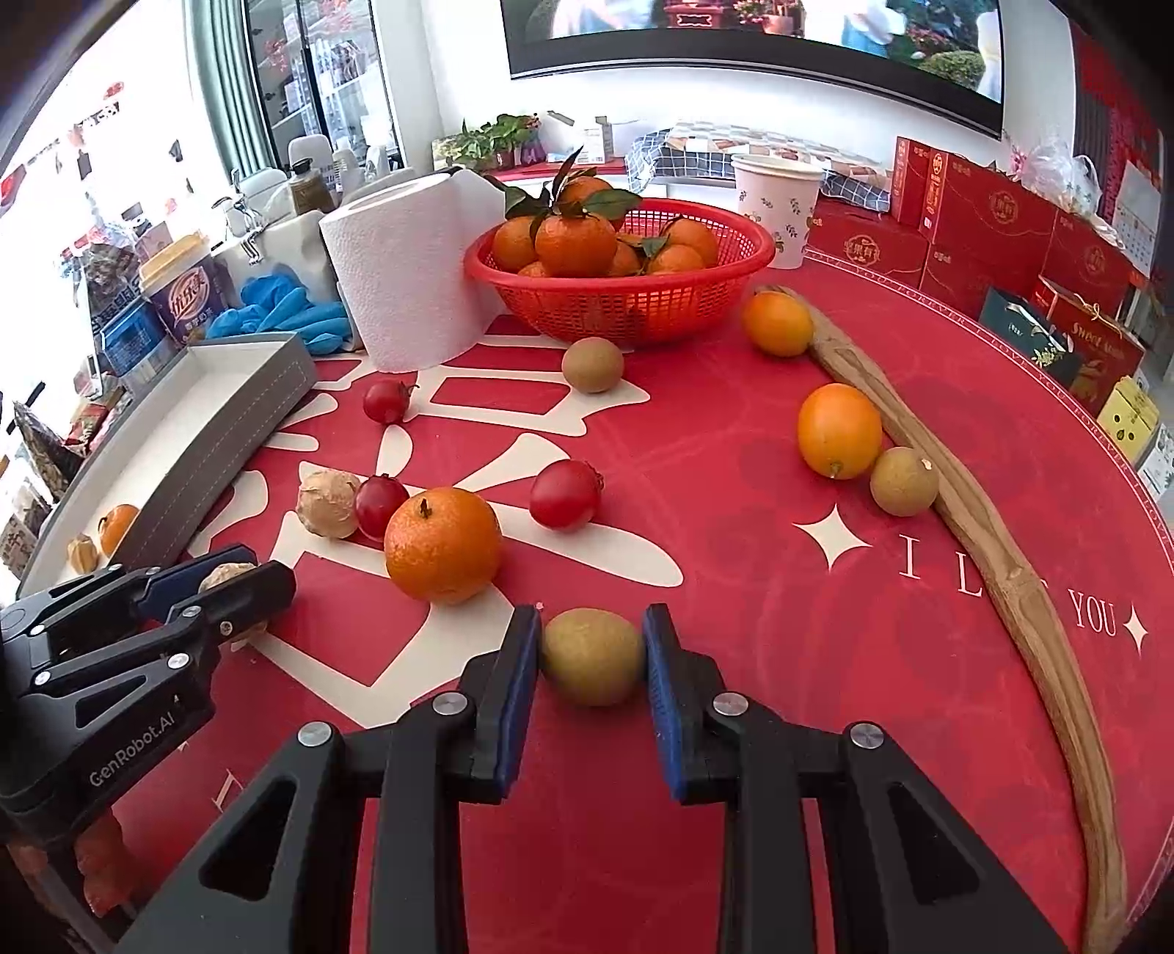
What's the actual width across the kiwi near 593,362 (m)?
About 0.03 meters, judging by the image.
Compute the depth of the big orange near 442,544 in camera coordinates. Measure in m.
The camera is 0.12 meters from the big orange near 442,544.
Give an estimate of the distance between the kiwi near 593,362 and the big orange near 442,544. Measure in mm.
About 105 millimeters.
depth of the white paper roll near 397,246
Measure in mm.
It's roughly 179 millimeters from the lens.
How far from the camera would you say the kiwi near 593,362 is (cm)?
18 centimeters.
